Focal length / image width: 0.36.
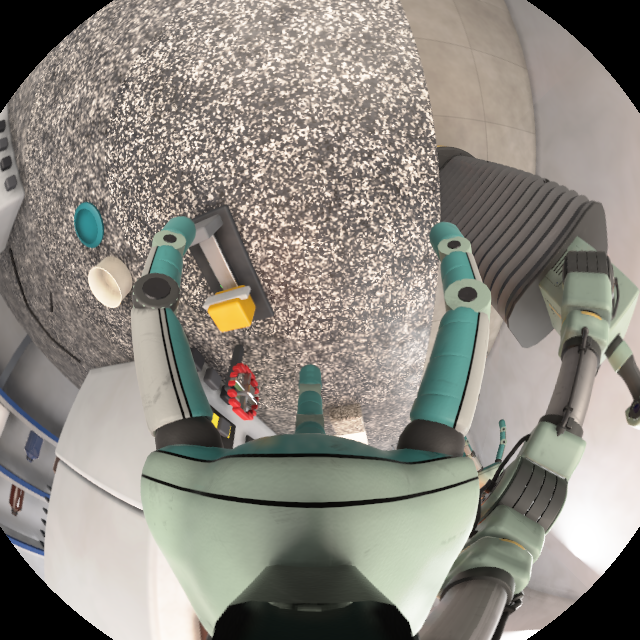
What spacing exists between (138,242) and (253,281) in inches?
10.95

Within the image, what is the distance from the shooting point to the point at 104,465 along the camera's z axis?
31.2 cm

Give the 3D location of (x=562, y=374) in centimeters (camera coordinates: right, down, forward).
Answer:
(30.7, 6.9, 16.7)

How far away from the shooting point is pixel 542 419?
15.9cm

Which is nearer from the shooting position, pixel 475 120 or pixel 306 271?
pixel 306 271

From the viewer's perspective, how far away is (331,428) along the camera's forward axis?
0.970m

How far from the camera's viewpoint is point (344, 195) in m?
0.345

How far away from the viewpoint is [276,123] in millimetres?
257

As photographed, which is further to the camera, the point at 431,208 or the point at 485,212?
the point at 485,212

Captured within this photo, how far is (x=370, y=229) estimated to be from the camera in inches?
15.26

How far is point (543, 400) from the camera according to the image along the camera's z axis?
47.05 inches

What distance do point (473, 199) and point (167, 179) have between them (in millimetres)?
842

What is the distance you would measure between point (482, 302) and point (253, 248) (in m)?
0.404

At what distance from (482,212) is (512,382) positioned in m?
2.082

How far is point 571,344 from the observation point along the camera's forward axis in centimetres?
16.9

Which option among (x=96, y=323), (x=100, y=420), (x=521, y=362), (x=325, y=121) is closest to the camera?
(x=325, y=121)

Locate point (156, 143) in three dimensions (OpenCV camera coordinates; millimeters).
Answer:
(-283, -306, 240)

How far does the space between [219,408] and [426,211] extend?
729 millimetres

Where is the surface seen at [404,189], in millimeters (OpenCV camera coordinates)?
(147, -227, 336)

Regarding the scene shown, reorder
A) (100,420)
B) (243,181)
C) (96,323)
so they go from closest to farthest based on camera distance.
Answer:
1. (243,181)
2. (100,420)
3. (96,323)

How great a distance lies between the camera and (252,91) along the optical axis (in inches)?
8.41

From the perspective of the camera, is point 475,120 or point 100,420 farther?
point 475,120

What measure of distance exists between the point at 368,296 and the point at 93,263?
0.697 meters
